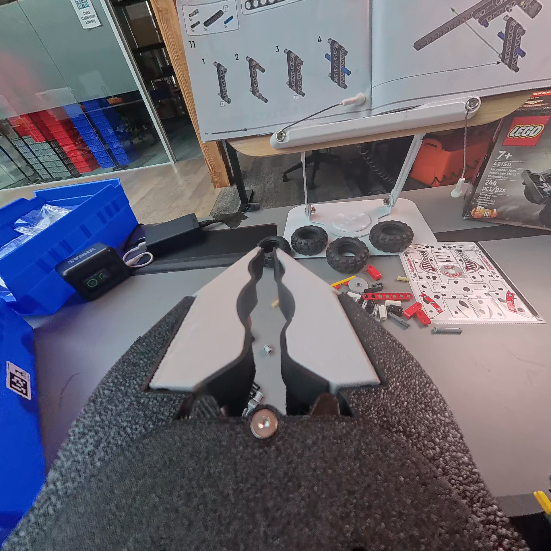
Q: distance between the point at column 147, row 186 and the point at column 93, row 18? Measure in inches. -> 73.8 in
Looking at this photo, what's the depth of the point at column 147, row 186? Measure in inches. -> 115.1 in
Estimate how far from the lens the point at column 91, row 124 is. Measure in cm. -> 349.9 cm
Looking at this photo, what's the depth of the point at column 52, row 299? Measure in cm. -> 34.5 cm
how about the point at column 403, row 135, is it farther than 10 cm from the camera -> yes
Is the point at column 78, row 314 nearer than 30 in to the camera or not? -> yes
